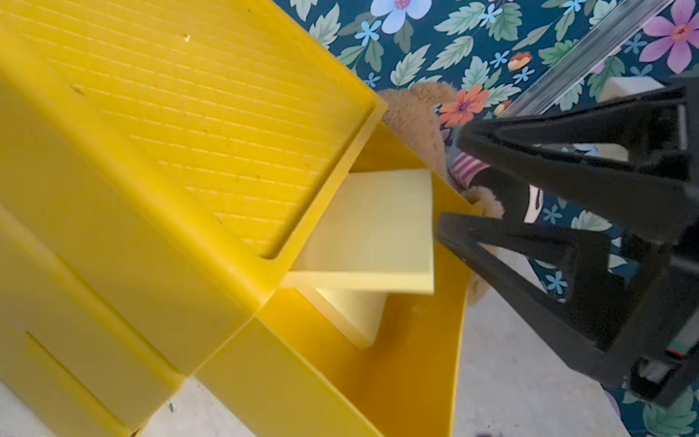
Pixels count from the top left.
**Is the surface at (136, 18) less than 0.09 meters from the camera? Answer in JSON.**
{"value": false}

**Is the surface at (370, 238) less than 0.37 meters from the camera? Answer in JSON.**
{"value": true}

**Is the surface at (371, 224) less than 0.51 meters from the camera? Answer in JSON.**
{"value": true}

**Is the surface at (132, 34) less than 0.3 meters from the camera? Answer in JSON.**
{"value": true}

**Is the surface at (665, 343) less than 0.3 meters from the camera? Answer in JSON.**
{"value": true}

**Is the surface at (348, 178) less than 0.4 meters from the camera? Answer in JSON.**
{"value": true}

